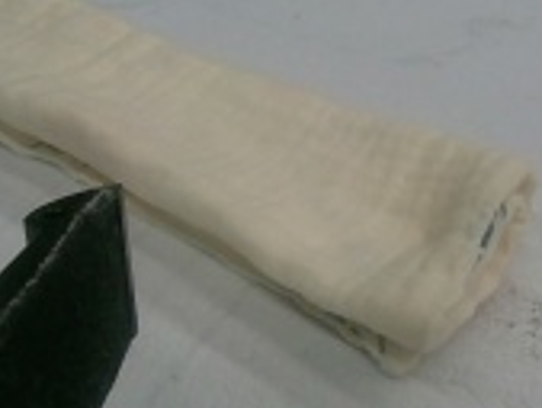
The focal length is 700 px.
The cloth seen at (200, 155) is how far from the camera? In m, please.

0.20 metres

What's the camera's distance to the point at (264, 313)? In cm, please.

19 centimetres

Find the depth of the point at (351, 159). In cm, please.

21 centimetres

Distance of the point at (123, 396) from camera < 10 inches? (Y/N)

Y

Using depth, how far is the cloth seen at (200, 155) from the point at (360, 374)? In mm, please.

77 millimetres

